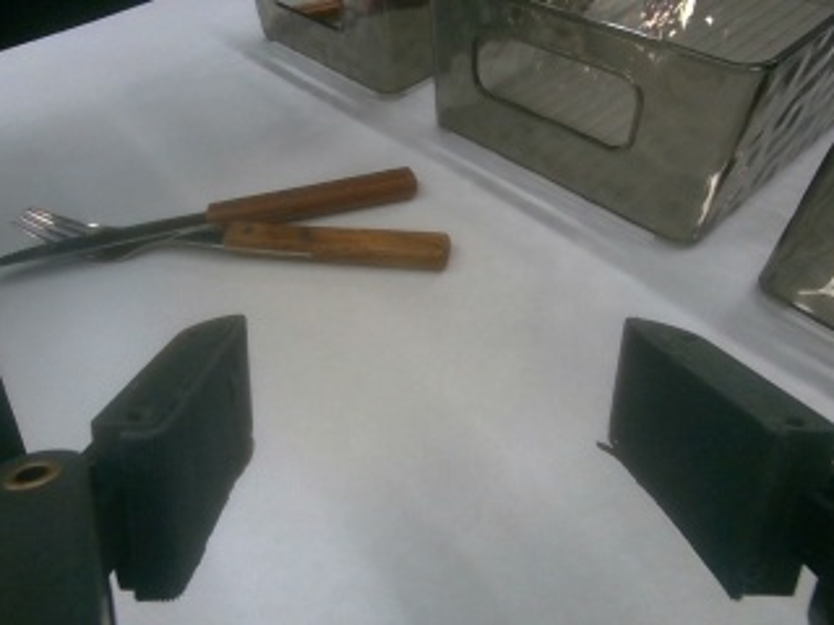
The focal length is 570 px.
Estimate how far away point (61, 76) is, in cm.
40.4
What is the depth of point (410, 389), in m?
0.20
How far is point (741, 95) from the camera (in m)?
0.18
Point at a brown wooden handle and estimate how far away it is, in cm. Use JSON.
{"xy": [381, 248], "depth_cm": 23.4}
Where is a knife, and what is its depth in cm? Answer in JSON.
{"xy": [358, 191], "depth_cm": 26.2}
